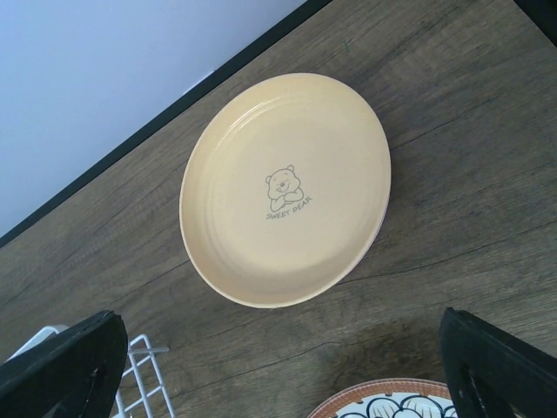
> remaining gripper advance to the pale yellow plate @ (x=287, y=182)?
About 8.3 in
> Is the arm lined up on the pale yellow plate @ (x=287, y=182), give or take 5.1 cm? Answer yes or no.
Yes
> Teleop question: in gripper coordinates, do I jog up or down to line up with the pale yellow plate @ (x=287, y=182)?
Down
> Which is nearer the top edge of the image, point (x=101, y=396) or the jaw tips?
The jaw tips
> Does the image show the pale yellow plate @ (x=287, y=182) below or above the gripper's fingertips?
Above
